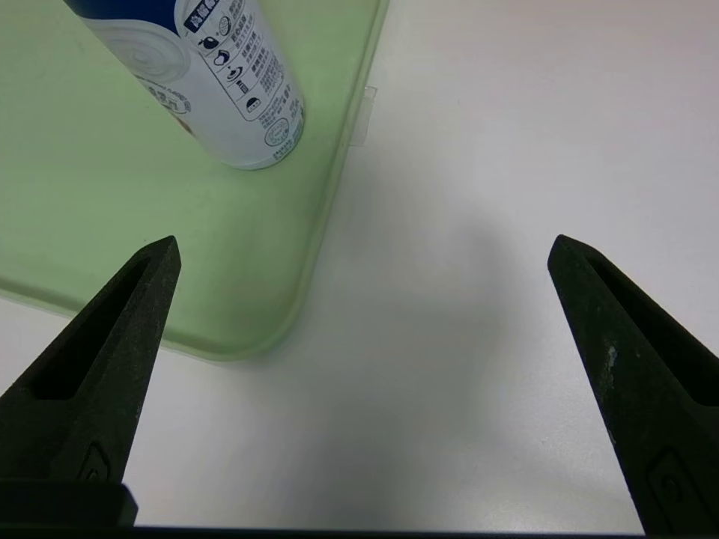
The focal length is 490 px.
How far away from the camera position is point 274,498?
19.2cm

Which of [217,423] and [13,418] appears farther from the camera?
[217,423]

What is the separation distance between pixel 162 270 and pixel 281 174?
0.12m

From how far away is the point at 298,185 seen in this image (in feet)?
0.72

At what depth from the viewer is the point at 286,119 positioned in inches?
7.88

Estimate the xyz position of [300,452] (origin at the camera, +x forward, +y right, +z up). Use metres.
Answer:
(0.195, -0.024, -0.074)

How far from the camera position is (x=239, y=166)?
21.3 centimetres

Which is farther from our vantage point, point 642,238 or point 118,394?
point 642,238

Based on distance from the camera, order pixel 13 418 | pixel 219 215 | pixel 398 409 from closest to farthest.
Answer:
pixel 13 418
pixel 398 409
pixel 219 215

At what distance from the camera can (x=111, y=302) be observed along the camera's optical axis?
90 mm

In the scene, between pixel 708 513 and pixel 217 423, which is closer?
pixel 708 513

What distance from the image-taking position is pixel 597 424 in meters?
0.18

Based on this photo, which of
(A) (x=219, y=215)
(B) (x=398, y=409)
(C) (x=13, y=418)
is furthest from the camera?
(A) (x=219, y=215)

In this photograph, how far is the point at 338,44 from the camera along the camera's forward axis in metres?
0.23

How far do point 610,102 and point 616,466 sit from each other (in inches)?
5.64

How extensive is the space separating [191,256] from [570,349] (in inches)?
6.44

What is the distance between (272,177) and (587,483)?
17.5 centimetres

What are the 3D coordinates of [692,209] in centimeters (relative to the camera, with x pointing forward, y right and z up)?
(19.6, 12.7, 2.3)

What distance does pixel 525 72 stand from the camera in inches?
8.60

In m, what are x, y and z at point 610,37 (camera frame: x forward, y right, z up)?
(0.217, 0.107, 0.099)

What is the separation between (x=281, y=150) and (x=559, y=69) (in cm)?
12.5

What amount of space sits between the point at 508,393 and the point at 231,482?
0.12m

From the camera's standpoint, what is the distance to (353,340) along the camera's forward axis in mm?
202
